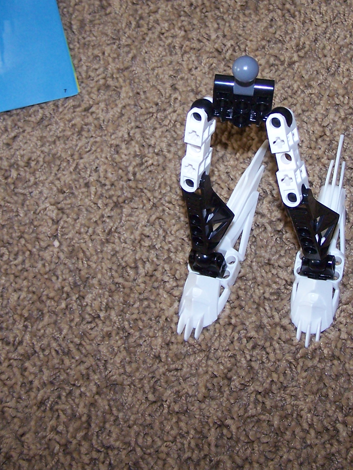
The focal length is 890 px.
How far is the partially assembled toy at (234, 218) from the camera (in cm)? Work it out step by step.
Opposite edges: (217, 74), (212, 322)
Physical size ≈ 11.0 cm
Size in the image = √((217 − 212)² + (322 − 74)²) = 248 px
Depth = focal length × physical size ÷ size in the image = 890 × 11.0 ÷ 248 = 39.5 cm
